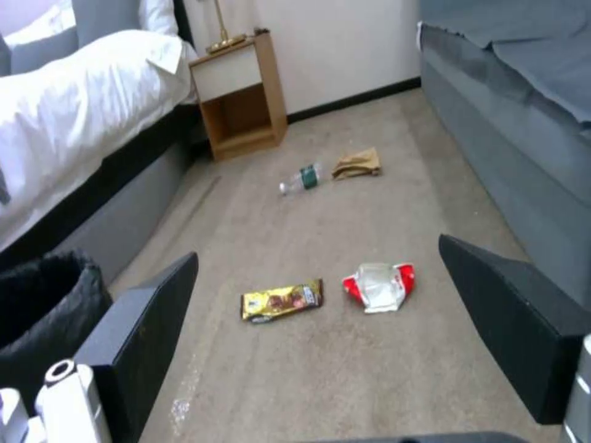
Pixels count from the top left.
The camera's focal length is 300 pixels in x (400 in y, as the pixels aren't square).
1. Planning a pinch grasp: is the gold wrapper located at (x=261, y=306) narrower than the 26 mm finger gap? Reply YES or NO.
NO
